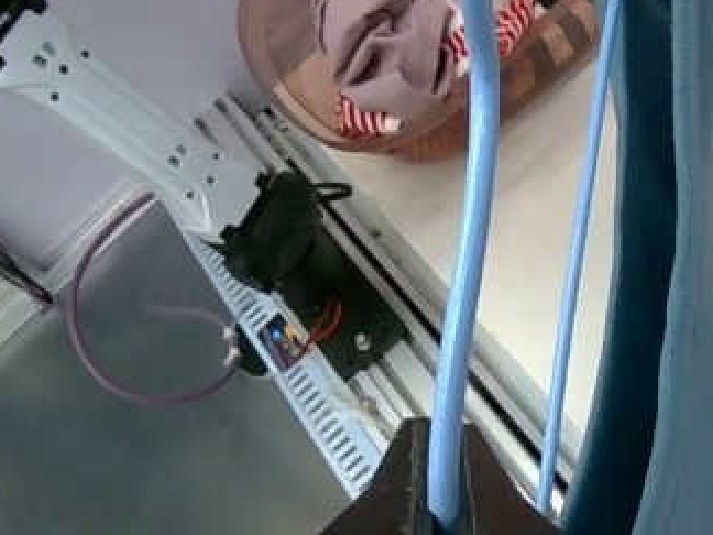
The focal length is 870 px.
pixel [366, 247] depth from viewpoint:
79.2 cm
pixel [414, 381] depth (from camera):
69.9 cm
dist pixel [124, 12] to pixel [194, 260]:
25.3 cm
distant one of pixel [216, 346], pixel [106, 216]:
pixel [106, 216]
